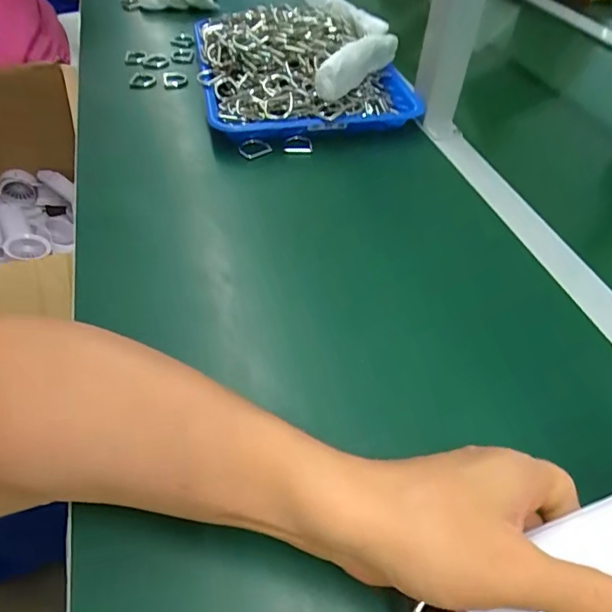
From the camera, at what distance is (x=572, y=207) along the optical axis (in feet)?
3.762

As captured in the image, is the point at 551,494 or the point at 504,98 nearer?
the point at 551,494

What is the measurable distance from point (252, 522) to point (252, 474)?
0.025 metres

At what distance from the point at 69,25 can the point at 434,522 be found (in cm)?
105.8

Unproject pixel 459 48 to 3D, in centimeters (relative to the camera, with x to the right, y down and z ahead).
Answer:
(16.1, -27.0, 49.7)

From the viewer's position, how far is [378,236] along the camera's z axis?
0.636m

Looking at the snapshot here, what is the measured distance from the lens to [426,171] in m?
0.575

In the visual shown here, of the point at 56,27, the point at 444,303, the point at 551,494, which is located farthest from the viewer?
the point at 56,27

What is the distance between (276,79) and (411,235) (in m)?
0.258

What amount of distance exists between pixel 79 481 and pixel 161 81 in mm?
543

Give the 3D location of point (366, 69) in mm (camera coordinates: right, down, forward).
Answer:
(70, -271, 544)

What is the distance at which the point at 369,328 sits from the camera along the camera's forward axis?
757 millimetres

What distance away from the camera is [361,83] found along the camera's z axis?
55.4 cm

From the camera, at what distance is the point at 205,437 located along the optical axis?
0.236 m

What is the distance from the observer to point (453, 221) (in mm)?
623

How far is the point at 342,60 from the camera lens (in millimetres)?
499

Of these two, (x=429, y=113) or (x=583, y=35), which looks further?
(x=583, y=35)

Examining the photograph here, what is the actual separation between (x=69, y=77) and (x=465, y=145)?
553 mm

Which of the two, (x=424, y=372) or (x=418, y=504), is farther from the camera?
(x=424, y=372)

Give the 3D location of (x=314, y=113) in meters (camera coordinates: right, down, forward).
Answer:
(0.009, -0.212, 0.524)

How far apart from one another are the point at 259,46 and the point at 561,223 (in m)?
0.947

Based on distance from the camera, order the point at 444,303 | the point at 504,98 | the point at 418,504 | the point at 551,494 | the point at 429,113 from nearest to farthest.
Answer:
the point at 418,504
the point at 551,494
the point at 429,113
the point at 444,303
the point at 504,98

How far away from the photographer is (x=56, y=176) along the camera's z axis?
33.05 inches
